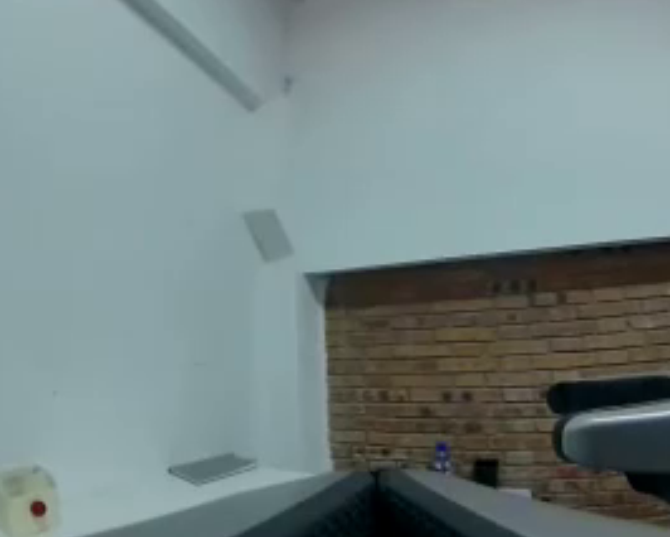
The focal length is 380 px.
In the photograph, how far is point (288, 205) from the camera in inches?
64.05

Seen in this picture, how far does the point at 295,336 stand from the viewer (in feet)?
5.116

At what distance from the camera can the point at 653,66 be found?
3.945 feet

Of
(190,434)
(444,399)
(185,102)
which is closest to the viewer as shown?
(190,434)

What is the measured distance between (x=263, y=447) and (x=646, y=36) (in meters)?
2.465

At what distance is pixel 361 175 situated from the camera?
1608mm

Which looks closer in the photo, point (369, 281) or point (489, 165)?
point (489, 165)

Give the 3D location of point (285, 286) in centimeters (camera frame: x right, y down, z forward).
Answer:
(-21.1, 7.5, 162.6)

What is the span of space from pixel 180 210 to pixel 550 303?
1441 millimetres

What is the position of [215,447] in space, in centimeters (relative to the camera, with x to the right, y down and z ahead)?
(-43.0, 62.2, 124.2)

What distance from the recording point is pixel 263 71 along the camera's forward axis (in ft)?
5.579

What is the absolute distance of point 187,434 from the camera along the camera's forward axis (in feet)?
3.746

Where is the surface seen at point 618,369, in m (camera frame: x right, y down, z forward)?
(1.119, 0.396, 1.239)

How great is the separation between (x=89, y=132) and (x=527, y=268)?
1.601 meters

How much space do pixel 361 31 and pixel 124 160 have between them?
4.426 ft

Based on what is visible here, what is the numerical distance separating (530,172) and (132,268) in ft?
4.671

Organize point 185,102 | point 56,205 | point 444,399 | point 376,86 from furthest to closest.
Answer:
point 376,86, point 444,399, point 185,102, point 56,205

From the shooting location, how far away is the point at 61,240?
2.835 ft

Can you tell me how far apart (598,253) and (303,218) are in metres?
1.259

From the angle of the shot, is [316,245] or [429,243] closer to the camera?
[429,243]

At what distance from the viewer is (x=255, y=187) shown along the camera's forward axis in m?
1.583

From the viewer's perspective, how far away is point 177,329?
1182 millimetres
